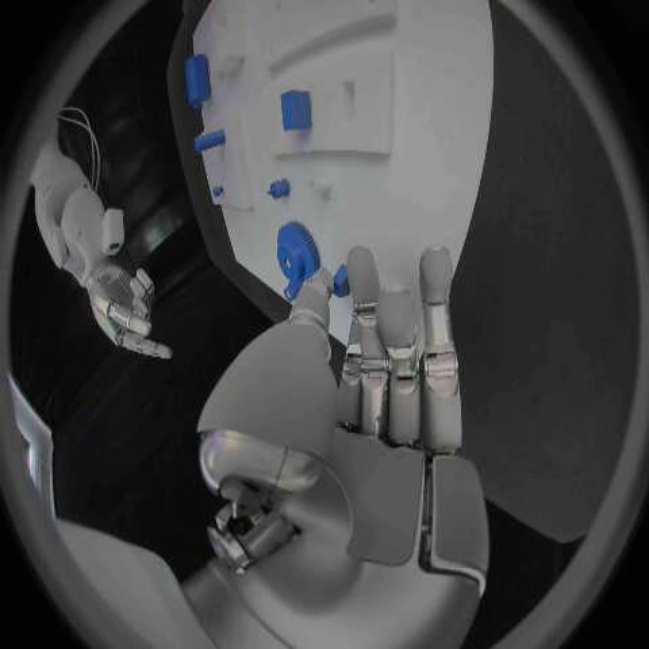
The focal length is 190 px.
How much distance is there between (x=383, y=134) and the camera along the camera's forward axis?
81 millimetres

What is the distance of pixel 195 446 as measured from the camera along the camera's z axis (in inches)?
17.94

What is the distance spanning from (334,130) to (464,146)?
7.9cm

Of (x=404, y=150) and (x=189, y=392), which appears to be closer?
(x=404, y=150)

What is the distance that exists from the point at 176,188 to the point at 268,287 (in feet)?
3.633

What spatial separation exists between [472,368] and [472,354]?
0.012m

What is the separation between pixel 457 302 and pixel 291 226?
6.16 inches

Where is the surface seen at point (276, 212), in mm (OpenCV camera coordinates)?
(-60, -100, 193)

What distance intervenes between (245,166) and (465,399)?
0.312m

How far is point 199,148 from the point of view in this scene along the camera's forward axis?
5.70 inches

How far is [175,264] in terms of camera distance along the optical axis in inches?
39.48

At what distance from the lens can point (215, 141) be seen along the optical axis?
0.502 feet

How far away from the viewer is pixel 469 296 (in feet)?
0.346

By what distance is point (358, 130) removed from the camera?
0.287ft

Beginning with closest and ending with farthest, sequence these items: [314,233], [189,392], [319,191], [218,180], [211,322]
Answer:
[319,191] → [314,233] → [218,180] → [189,392] → [211,322]

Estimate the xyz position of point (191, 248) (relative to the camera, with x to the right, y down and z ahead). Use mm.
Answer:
(-957, -416, 1044)

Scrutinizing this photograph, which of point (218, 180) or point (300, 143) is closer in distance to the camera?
point (300, 143)

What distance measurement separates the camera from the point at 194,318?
842 mm

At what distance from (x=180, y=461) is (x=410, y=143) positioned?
30.26 inches

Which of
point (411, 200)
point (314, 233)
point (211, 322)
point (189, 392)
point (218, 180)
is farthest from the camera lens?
point (211, 322)

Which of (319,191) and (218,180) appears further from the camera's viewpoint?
(218,180)

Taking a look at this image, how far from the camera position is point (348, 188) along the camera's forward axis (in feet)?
0.407

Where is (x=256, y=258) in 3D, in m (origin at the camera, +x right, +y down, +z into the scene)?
(-0.122, -0.086, 0.292)
